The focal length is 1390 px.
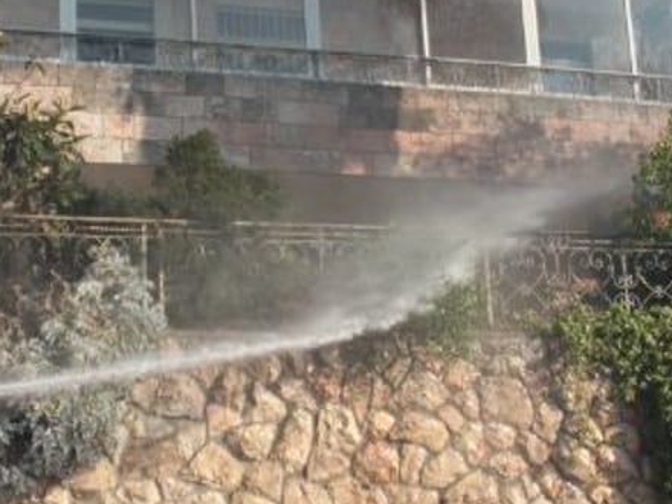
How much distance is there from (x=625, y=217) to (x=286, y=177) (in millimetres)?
4310

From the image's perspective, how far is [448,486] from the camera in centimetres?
1047

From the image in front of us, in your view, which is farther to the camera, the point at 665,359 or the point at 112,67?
the point at 112,67

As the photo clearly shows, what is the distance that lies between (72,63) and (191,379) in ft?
20.4

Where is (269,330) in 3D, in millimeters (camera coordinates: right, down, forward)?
(-515, 603, 10645)

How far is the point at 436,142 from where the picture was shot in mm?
16631

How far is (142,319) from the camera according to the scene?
990 centimetres

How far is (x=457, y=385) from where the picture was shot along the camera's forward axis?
10.8m

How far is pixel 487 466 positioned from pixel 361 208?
6.60 metres

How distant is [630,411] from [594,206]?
6.18m

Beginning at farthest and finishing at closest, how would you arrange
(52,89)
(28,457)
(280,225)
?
(52,89)
(280,225)
(28,457)

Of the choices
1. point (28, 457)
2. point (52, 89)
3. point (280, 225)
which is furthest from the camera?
point (52, 89)

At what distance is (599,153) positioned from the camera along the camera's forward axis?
17246 millimetres

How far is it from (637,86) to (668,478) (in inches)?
316

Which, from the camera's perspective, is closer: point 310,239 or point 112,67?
point 310,239

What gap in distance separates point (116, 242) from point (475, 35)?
834 cm

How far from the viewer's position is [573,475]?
10.8 meters

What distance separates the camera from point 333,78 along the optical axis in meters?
16.4

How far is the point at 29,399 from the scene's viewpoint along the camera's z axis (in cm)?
918

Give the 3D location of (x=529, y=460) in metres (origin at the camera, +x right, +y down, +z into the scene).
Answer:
(1.45, 1.58, 10.73)

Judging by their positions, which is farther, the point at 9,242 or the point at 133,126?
the point at 133,126

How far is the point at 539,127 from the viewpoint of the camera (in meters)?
17.2

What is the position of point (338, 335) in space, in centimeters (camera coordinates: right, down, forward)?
(1, 63, 1054)
